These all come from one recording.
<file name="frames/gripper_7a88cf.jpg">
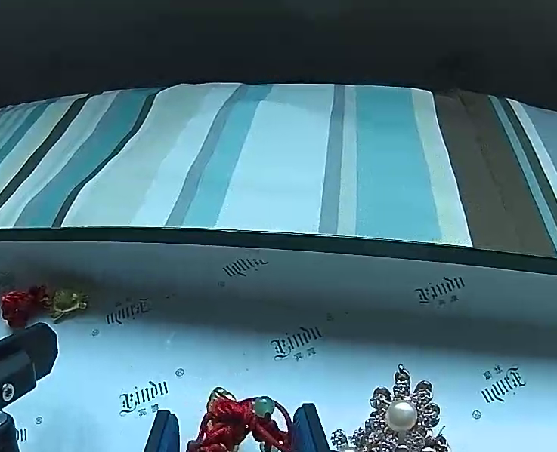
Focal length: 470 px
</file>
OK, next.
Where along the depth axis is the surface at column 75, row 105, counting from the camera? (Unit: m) 0.395 meters
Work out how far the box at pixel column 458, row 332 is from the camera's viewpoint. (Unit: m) 0.159 meters
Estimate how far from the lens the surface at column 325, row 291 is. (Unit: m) 0.167 meters
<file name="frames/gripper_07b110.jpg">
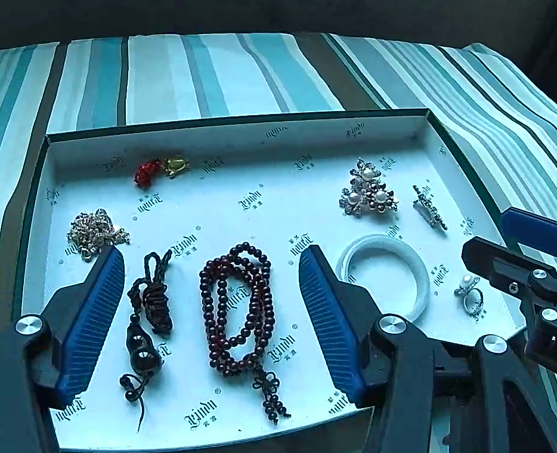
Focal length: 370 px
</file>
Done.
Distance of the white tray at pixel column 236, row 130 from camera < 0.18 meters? No
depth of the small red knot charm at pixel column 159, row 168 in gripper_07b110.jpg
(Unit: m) 0.257 meters
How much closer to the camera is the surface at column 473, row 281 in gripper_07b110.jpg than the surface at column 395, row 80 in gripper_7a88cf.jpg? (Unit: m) 0.342 meters
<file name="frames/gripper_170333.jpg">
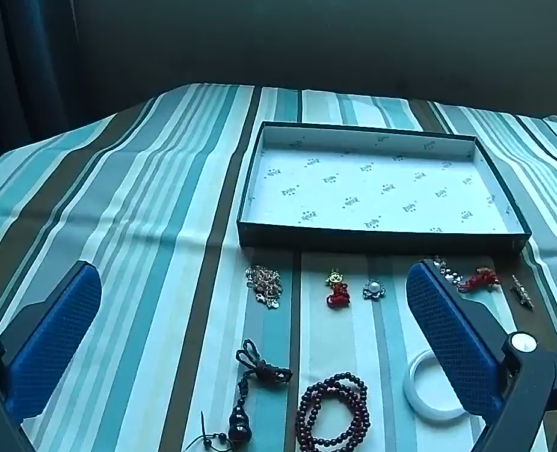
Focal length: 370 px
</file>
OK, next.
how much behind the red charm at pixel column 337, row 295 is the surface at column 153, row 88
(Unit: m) 0.620 meters
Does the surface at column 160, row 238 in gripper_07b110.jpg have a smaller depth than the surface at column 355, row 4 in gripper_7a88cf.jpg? Yes
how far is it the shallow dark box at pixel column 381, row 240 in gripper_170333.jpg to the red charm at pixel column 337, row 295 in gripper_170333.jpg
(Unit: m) 0.073 meters
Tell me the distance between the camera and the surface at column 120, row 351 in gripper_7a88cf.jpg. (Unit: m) 0.168 meters
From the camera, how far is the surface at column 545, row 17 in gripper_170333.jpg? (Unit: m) 0.706 meters
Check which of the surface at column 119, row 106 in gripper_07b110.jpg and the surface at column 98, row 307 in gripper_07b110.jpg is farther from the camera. The surface at column 119, row 106 in gripper_07b110.jpg
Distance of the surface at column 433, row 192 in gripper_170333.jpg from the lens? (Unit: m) 0.455 meters
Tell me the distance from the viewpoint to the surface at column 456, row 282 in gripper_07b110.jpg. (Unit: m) 0.253 meters
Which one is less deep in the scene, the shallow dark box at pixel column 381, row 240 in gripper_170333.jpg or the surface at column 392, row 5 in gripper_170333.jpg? The shallow dark box at pixel column 381, row 240 in gripper_170333.jpg
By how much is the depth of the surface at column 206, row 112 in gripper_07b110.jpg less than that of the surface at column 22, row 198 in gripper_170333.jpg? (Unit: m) 0.108 meters
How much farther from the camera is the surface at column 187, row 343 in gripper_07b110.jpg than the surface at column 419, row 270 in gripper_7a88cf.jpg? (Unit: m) 0.045 meters
